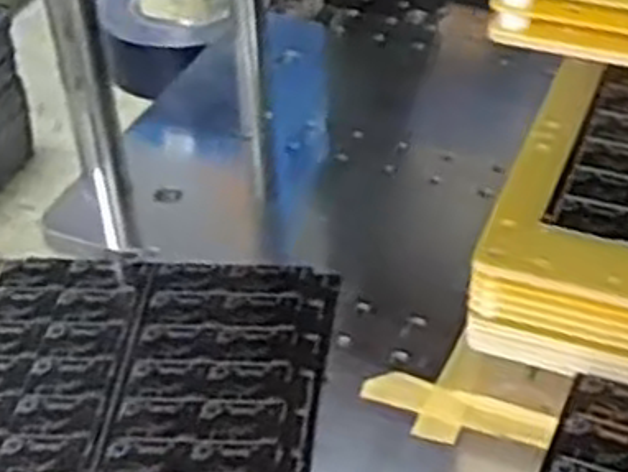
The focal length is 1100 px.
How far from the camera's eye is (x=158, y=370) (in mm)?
521

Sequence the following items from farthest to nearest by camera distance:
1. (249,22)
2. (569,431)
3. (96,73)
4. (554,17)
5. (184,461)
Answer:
(249,22) → (96,73) → (184,461) → (569,431) → (554,17)

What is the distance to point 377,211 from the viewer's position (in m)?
0.866

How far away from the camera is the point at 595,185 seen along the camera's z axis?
47.1 cm

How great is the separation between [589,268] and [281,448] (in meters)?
0.155

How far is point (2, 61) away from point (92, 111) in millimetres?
155

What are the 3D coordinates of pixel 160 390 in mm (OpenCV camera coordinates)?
(-70, 71, 512)

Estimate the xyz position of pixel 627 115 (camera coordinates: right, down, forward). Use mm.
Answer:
(149, -57, 516)

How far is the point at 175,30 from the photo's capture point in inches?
32.72

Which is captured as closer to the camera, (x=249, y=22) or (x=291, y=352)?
(x=291, y=352)

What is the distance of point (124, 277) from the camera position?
57.1 cm

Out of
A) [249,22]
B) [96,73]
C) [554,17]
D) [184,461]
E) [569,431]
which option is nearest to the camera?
[554,17]

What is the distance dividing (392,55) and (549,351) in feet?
1.409

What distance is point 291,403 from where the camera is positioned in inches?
19.79

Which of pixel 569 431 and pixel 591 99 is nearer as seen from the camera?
pixel 569 431

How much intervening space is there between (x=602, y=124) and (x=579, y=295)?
108 mm

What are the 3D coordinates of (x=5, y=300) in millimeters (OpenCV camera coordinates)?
(-150, 31, 554)

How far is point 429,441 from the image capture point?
489mm

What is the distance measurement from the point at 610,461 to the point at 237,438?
0.540 feet

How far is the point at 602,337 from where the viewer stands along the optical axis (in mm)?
443

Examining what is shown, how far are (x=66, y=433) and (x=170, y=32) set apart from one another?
1.337 ft

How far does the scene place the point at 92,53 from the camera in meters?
0.566

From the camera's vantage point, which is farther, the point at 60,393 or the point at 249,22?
the point at 249,22
